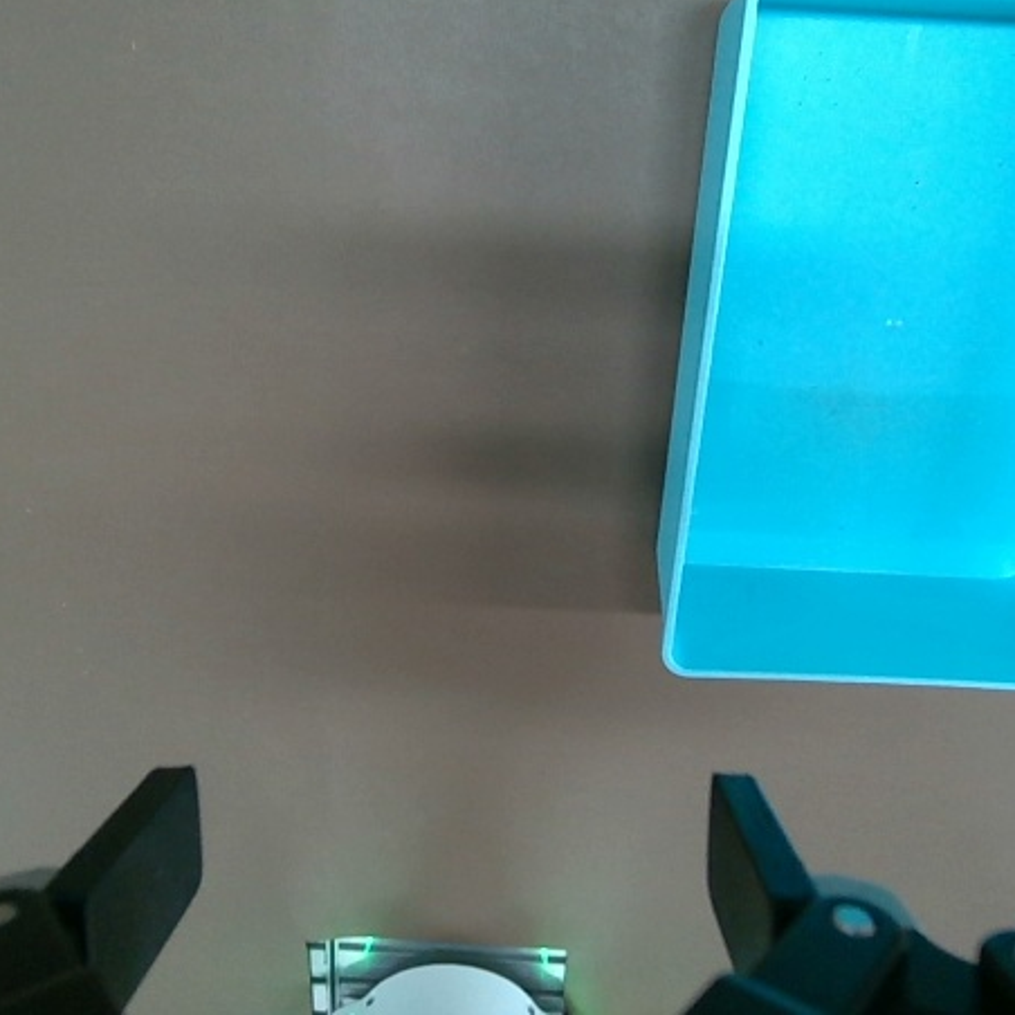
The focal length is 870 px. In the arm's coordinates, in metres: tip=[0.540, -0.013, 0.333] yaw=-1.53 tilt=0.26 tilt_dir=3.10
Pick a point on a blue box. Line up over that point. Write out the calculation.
Blue box: at (951, 441)
Where the gripper would land: (506, 367)
Gap right in the image ≈ 0.251 m
Gap up in the image ≈ -0.044 m
Image right, in the arm's axes = (cos(yaw), sin(yaw)) = (cos(-1.53), sin(-1.53)) = (0.041, -0.999)
Image up, in the arm's axes = (-sin(yaw), cos(yaw)) = (0.999, 0.041)
Move = gap right · image right + gap up · image up = 0.251 · (0.041, -0.999) + (-0.044) · (0.999, 0.041) = (-0.034, -0.253) m
Target = tip + move = (0.540, -0.013) + (-0.034, -0.253) = (0.506, -0.266) m
Distance to move = √((-0.034)² + (-0.253)²) = 0.255 m
Lined up to begin with (within 0.02 m)? 0.255 ≥ 0.02, so no
